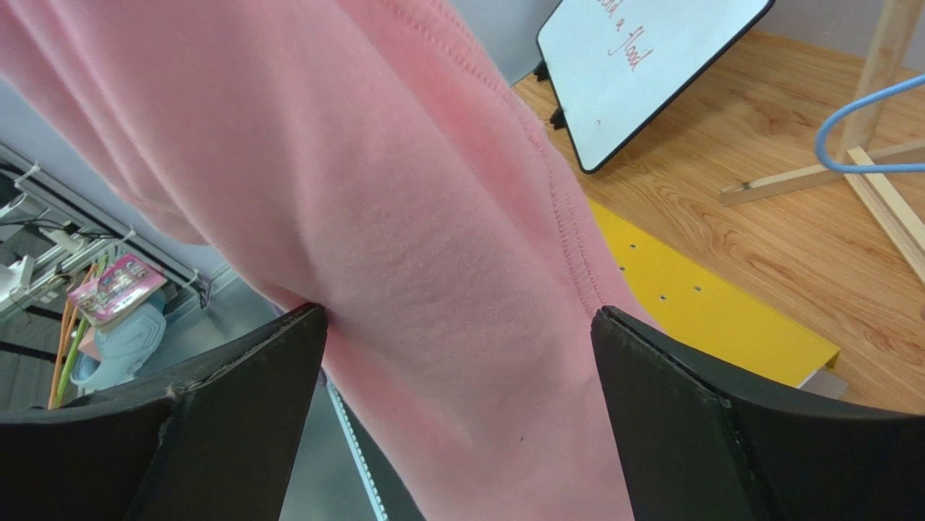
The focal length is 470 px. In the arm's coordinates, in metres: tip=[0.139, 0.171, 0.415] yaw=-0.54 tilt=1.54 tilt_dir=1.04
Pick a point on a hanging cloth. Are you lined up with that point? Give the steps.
Hanging cloth: at (434, 260)
Going straight down, the gripper lands at: (454, 312)
Error right in the picture ≈ 0.006 m (measured in the arm's xy plane; from this camera angle, the point appears left of the landing spot)
Error up in the picture ≈ -0.002 m
Picture right, in the arm's axes = (cos(yaw), sin(yaw)) = (cos(-0.54), sin(-0.54)) = (0.858, -0.514)
Picture up, in the arm's axes = (-sin(yaw), cos(yaw)) = (0.514, 0.858)
Move = error right × picture right + error up × picture up = 0.006 × (0.858, -0.514) + (-0.002) × (0.514, 0.858) = (0.004, -0.005) m
New position = tip + move = (0.139, 0.171) + (0.004, -0.005) = (0.143, 0.166) m
Distance to move = √(0.004² + (-0.005)²) = 0.006 m
Lined up (within 0.02 m)? 0.006 < 0.02, so yes
